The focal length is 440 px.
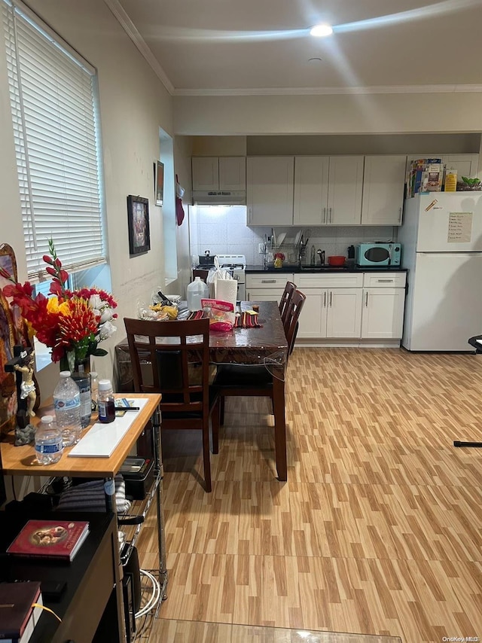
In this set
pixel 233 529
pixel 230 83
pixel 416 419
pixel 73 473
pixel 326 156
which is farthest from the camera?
pixel 326 156

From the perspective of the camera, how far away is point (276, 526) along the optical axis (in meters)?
2.10

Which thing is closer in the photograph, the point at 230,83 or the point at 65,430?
the point at 65,430

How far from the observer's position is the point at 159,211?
375 cm

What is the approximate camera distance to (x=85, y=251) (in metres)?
2.20

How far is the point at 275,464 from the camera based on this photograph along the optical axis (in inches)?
104

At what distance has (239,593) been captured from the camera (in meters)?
1.72

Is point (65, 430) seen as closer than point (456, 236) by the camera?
Yes

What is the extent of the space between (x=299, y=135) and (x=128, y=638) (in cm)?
456

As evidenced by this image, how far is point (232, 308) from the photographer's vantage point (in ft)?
8.89

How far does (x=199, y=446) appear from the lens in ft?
9.47

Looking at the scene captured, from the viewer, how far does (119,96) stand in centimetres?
264

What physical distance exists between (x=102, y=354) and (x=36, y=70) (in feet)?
3.83

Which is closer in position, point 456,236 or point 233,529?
point 233,529

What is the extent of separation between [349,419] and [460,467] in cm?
84

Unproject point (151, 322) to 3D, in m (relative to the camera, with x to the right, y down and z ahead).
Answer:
(-0.42, 0.01, 2.04)

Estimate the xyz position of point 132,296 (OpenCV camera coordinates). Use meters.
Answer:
(-0.73, -0.17, 2.94)

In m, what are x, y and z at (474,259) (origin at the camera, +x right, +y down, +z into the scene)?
(2.42, -0.65, 4.57)

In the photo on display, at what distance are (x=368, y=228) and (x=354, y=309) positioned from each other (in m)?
1.13

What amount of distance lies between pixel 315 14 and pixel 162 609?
10.6 ft

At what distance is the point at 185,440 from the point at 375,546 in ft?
4.67

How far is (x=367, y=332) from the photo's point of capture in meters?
5.09

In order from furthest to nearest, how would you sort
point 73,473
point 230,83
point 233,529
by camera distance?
point 230,83, point 233,529, point 73,473
